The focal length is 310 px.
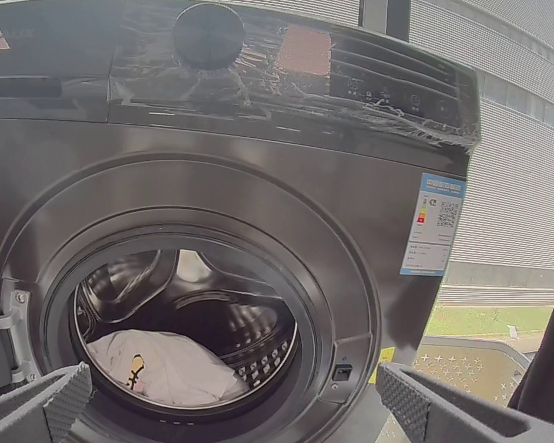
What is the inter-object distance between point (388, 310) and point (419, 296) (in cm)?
4.2

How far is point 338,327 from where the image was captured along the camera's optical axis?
33.1 cm

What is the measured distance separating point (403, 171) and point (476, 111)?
0.361ft

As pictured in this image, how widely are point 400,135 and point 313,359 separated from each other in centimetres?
25.8

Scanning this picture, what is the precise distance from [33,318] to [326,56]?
15.31 inches

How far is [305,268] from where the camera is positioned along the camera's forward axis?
306mm

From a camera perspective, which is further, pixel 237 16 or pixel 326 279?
pixel 326 279

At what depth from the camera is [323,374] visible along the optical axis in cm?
34.4

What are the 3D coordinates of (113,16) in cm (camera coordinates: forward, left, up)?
(19.7, 12.9, 17.1)

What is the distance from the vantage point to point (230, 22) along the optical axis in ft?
0.722

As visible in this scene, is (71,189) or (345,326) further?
(345,326)

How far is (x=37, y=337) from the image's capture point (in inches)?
10.15

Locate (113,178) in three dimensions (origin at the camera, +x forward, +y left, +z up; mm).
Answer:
(242, 142, 38)

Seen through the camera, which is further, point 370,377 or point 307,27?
point 370,377

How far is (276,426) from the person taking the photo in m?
0.352

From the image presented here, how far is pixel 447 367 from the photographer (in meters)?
0.659

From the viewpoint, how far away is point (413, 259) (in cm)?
32.1

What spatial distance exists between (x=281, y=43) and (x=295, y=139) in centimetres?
8.2

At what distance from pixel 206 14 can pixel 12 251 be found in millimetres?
288

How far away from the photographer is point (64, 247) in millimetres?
248

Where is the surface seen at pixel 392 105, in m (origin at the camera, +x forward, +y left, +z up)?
(0.264, -0.107, 0.104)
